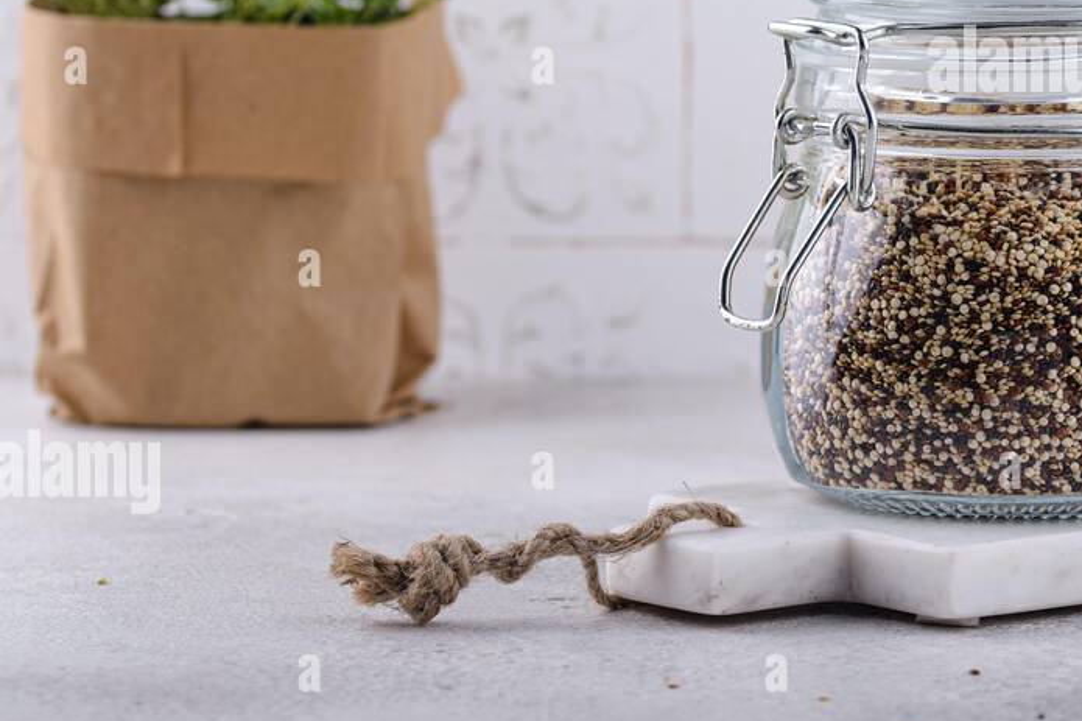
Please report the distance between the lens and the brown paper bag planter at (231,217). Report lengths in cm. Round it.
The depth is 101 centimetres.
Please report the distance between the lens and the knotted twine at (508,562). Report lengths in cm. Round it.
The depth is 77 centimetres.
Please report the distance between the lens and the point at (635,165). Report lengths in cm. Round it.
The depth is 113 centimetres.
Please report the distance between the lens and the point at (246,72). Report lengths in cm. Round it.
The depth is 100 centimetres.
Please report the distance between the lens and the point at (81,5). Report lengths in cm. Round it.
The depth is 103 centimetres.
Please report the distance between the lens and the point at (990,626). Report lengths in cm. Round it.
The depth is 77 centimetres.
